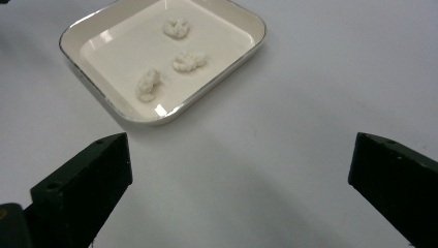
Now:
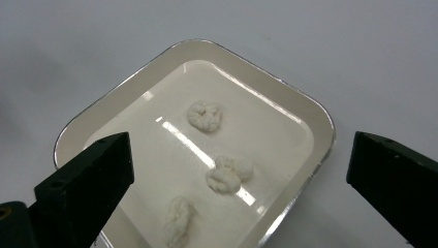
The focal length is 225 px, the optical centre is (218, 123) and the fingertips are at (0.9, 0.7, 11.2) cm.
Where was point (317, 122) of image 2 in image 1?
[256, 30]
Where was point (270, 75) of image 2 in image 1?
out of view
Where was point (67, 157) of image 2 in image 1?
[69, 49]
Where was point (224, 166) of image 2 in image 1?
[186, 54]
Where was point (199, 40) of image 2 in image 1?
out of view
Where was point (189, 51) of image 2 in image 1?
out of view
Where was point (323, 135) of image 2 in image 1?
[258, 36]
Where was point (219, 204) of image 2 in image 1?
[179, 79]
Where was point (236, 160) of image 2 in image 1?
[194, 51]
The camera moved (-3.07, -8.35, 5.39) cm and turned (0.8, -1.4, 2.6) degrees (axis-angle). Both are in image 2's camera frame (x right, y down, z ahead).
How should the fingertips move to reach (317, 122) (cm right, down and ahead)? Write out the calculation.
In image 1: (256, 30)
Lens distortion: small
With the camera's turn undone = (256, 30) rotated by (-0.8, 1.4, -2.6) degrees = (257, 32)
Shift in y = 32 - 122 = -90 px
Pixels from centre = 32 - 123 = -91 px
Depth = (focal length * move down - pixels from centre * move ahead) / shift = (225 * (-8.35) - (-91) * 5.39) / (-90) = (-1878.75 - (-490.49)) / (-90) = -1388.26 / (-90) = 15.4 cm
Right of the camera = (x - centre x) * depth / focal length = (317 - 218) * 15.4 / 225 = 6.8 cm
Down from the camera = (y - centre y) * depth / focal length = (122 - 123) * 15.4 / 225 = -0.1 cm
Offset = (right, down, depth) - fingertips = (6.8, -0.1, 15.4) - (0.9, 0.7, 11.2) = (5.9, -0.8, 4.2) cm
Between the fingers? no
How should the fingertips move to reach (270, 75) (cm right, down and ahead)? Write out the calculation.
In image 1: out of view, so can't triangulate
Estimated depth: about 16.7 cm
Right of the camera = (x - centre x) * depth / focal length = (270 - 218) * 16.7 / 225 = 3.9 cm
Down from the camera = (y - centre y) * depth / focal length = (75 - 123) * 16.7 / 225 = -3.6 cm
Offset = (right, down, depth) - fingertips = (3.9, -3.6, 16.7) - (0.9, 0.7, 11.2) = (3.0, -4.3, 5.5) cm
Between the fingers? no
